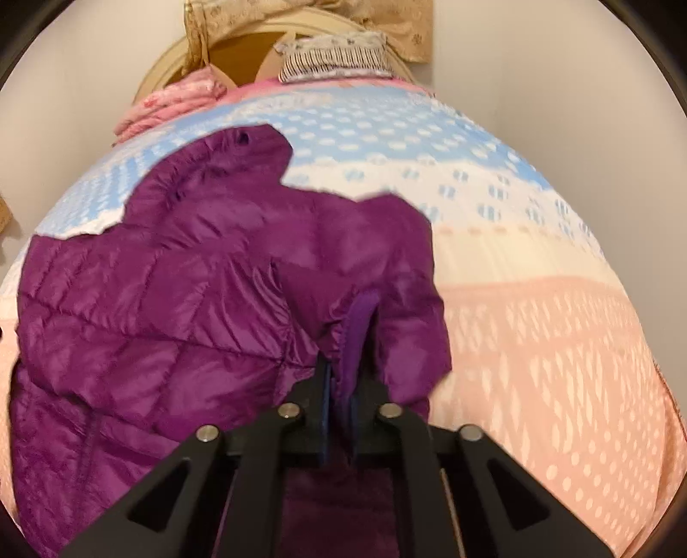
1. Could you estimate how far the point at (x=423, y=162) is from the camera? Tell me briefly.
I'd estimate 12.7 inches.
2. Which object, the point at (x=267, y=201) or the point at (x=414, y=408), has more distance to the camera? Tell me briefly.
The point at (x=267, y=201) is the more distant one.
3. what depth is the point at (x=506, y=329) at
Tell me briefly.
6.6 inches from the camera.
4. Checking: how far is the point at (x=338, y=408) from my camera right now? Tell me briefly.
Maybe 3.5 inches.
